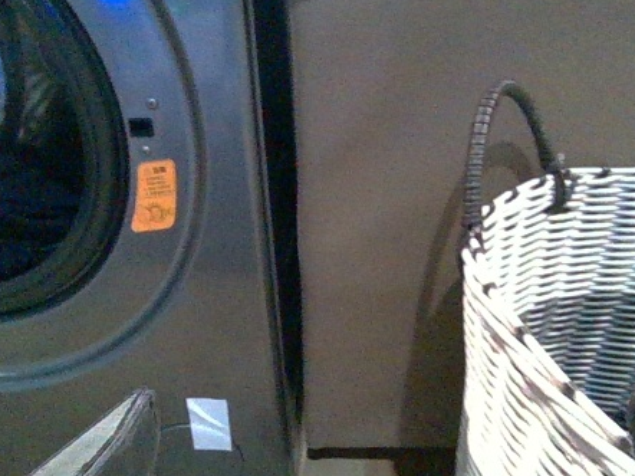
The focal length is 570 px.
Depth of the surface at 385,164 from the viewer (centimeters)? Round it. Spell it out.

thirty-six centimetres

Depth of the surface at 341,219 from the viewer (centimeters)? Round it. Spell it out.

thirty-nine centimetres

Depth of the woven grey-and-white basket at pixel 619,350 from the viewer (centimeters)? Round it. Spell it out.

forty-five centimetres

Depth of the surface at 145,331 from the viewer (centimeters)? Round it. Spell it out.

forty-five centimetres

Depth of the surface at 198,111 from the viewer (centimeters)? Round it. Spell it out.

thirty-five centimetres

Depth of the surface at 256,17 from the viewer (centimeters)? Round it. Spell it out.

thirty-four centimetres

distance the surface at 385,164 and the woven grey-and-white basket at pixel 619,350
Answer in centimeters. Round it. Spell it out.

twenty-six centimetres

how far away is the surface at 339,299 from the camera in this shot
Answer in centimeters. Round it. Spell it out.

forty-three centimetres

